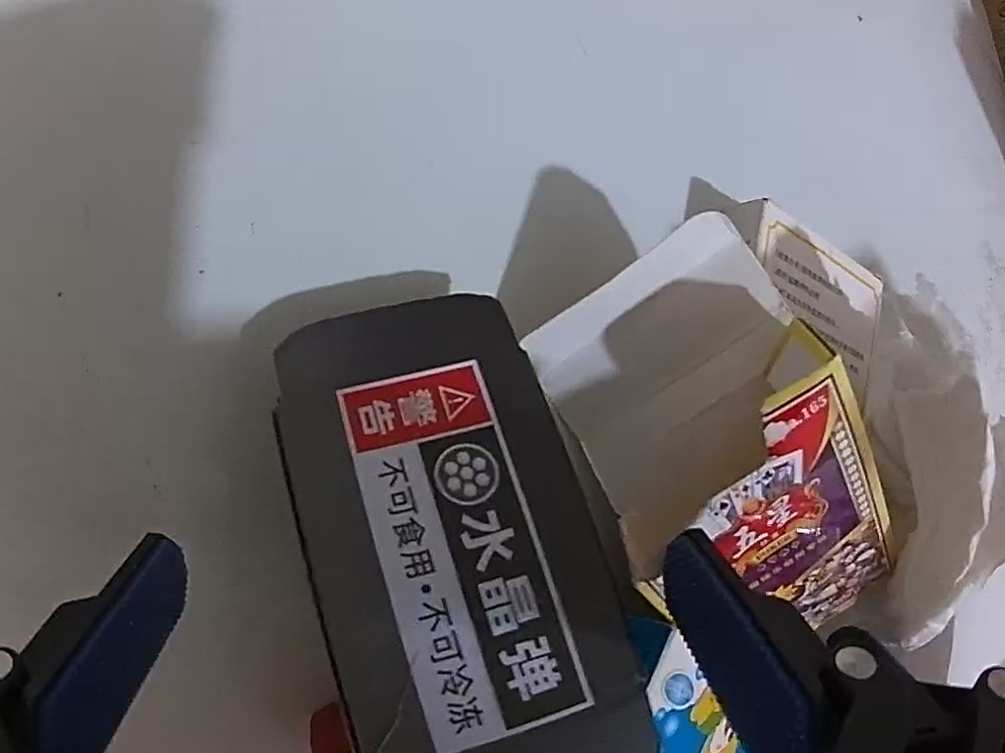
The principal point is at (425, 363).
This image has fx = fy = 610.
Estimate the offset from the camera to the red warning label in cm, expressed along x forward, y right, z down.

(10.0, 0.7, 3.4)

